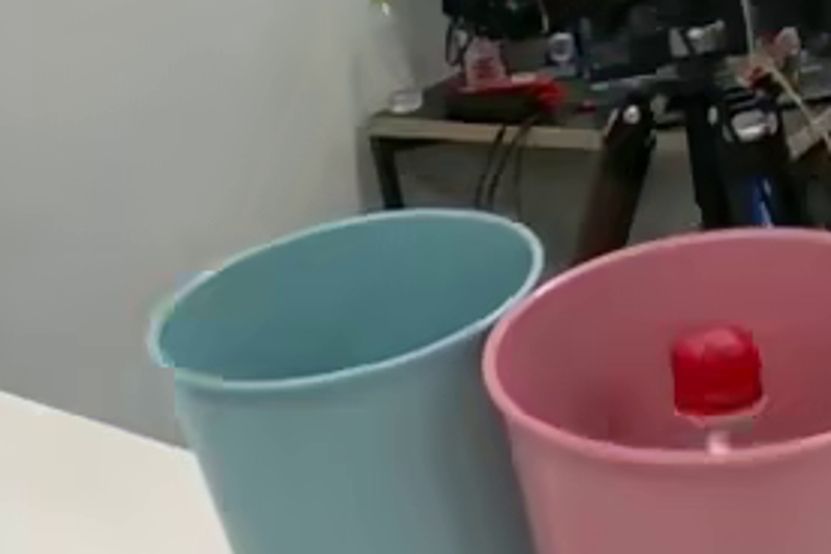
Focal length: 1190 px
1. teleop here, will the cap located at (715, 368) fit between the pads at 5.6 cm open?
Yes
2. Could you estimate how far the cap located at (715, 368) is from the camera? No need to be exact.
41 cm
